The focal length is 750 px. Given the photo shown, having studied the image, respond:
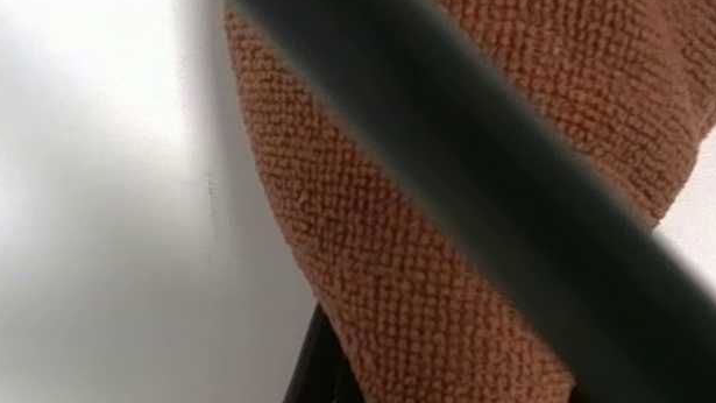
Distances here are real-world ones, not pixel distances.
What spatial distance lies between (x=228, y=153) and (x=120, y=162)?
0.81 inches

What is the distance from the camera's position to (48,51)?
13.7 centimetres

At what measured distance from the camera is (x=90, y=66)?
0.451ft

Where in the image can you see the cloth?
[402,275]

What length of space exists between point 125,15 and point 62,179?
0.033 metres

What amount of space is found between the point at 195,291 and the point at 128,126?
0.111 feet

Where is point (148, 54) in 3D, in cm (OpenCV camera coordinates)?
(-3.7, -2.5, 13.6)

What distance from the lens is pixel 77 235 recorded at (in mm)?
147

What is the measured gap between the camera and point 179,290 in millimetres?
148

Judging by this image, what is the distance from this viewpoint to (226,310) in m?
0.149

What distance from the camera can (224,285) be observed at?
14.7cm

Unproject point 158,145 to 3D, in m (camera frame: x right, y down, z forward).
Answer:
(-0.036, -0.010, 0.140)

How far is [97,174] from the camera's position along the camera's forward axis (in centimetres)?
14.3

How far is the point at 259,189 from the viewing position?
141mm
